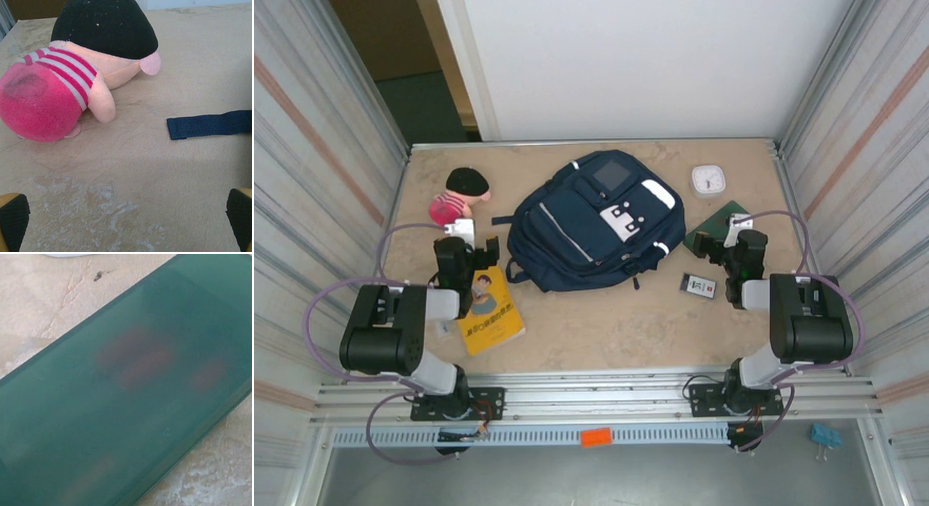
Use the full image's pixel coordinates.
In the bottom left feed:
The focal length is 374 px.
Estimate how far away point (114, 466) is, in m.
0.13
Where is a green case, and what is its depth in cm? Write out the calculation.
Position in the image: (110, 422)
Endpoints: (43, 349), (146, 491)
Size in the image = √((146 − 43)² + (491 − 349)²) = 175 px
True size ≈ 7.0 cm
Distance from the camera = focal length × true size / size in the image = 374 × 7.0 / 175 = 15.0 cm
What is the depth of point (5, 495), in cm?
12.5
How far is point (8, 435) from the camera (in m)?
0.14
